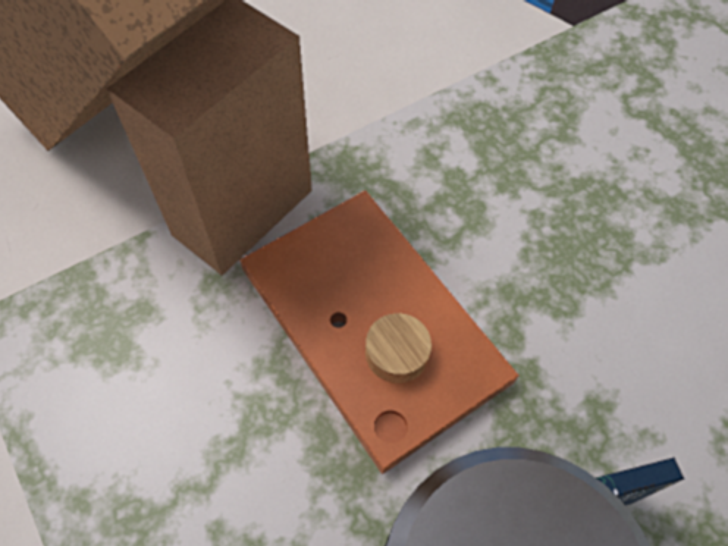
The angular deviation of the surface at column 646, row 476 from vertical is 90°.
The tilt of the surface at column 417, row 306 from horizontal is 0°.
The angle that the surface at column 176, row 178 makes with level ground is 90°.
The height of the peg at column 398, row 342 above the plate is 1.2 centimetres.
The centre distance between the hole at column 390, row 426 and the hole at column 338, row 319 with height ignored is 5.4 centimetres.
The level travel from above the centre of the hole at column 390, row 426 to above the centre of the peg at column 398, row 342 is 3.3 centimetres.
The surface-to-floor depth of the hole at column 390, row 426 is 0.4 centimetres.
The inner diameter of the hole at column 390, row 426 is 1.4 centimetres.
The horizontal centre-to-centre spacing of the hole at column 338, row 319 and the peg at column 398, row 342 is 3.1 centimetres.
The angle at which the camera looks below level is 62°.
